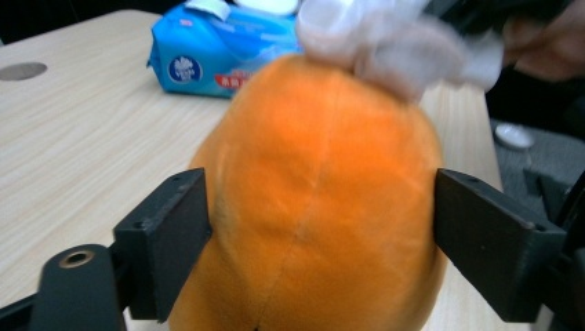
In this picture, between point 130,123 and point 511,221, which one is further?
point 130,123

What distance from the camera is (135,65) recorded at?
0.374 metres

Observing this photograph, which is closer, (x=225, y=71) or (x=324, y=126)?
(x=324, y=126)

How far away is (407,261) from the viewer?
0.269ft

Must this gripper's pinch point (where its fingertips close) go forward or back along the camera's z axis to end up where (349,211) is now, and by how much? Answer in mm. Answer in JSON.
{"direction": "back", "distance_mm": 36}

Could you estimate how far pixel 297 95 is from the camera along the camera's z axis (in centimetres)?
8.2

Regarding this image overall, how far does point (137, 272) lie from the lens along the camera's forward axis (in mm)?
62

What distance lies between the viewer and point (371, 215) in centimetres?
7.9

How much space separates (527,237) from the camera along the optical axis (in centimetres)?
5.9

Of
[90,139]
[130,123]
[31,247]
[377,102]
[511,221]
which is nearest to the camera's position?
[511,221]

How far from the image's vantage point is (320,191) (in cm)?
7.8

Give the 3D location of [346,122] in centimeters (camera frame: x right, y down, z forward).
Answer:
(1.4, -1.2, 8.0)

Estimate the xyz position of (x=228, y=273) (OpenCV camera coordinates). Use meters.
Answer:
(-0.018, 0.030, 0.083)

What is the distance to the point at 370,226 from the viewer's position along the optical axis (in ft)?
0.256

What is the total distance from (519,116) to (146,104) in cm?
148.5

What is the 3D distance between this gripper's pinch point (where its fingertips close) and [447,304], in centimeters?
12.7

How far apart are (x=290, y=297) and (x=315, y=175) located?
1.25 inches

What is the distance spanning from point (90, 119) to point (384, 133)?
30.1cm

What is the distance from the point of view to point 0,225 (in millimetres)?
195

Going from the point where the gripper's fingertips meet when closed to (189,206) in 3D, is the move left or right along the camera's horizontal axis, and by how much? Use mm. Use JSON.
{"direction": "left", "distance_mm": 37}

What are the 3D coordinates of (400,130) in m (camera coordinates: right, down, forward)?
(0.031, -0.010, 0.085)

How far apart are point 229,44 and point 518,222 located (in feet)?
0.939

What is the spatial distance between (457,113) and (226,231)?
33.7cm

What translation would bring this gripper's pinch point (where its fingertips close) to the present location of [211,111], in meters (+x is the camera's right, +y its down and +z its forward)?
(-0.093, -0.064, 0.196)

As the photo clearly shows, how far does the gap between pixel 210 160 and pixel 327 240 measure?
45 mm

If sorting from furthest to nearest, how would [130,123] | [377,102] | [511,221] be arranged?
[130,123], [377,102], [511,221]

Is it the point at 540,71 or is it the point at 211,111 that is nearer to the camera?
the point at 540,71
